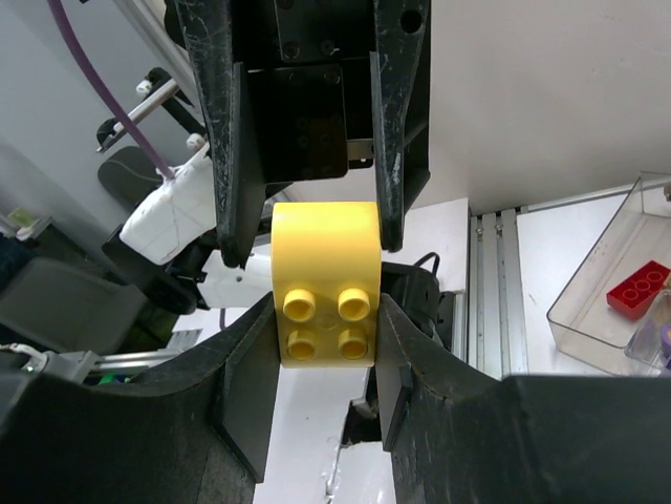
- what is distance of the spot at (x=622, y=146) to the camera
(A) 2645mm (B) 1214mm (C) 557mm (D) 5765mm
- (C)
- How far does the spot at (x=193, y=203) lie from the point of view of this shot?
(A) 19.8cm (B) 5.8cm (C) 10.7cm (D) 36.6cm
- (D)
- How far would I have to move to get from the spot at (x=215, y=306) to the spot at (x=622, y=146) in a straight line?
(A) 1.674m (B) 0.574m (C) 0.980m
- (B)
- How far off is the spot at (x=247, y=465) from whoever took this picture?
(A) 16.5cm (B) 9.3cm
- (B)
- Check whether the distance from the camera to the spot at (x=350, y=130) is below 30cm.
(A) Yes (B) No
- (A)
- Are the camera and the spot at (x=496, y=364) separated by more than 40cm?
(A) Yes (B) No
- (A)
